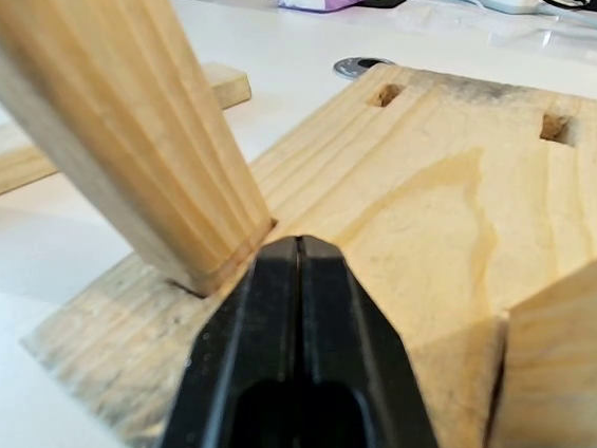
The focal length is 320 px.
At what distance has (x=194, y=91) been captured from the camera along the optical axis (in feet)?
0.277

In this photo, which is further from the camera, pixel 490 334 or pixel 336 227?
pixel 336 227

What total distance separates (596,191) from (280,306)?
132mm

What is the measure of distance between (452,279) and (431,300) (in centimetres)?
1.1

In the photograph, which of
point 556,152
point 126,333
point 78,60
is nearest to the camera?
point 78,60

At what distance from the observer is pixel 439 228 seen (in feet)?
0.362

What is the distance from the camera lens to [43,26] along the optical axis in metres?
0.060

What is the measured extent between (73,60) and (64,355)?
2.86 inches

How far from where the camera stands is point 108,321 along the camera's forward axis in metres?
0.091

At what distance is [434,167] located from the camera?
0.438ft

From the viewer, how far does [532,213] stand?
0.115 metres

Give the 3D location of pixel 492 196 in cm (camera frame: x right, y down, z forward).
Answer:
(7.2, -1.0, 12.2)

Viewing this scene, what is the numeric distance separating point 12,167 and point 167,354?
14.4cm

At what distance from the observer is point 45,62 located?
6.2 cm

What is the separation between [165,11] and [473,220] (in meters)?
0.111

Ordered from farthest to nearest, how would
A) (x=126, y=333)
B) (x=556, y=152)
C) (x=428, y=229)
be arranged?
(x=556, y=152) > (x=428, y=229) > (x=126, y=333)

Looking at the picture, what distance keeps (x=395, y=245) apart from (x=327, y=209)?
28 millimetres

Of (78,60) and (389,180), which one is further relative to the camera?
(389,180)

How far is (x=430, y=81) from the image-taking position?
19.3 cm

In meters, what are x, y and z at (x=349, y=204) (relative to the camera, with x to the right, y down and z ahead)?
(0.019, -0.007, 0.119)

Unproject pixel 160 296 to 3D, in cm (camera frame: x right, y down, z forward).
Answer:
(-4.1, 2.2, 9.4)

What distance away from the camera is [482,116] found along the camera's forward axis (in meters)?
0.160
